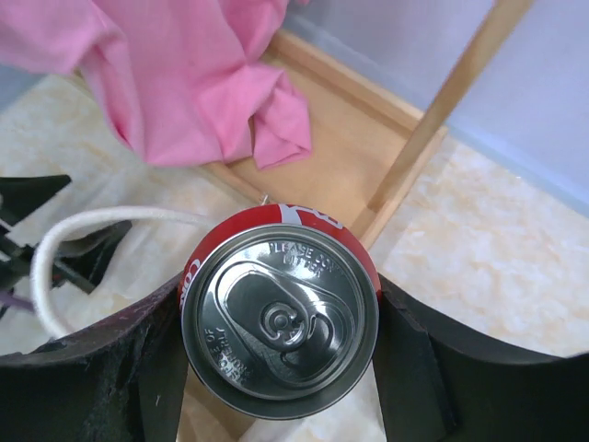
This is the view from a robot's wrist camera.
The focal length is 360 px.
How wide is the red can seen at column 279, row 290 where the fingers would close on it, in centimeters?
~5.8 cm.
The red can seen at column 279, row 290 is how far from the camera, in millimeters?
~104 mm.
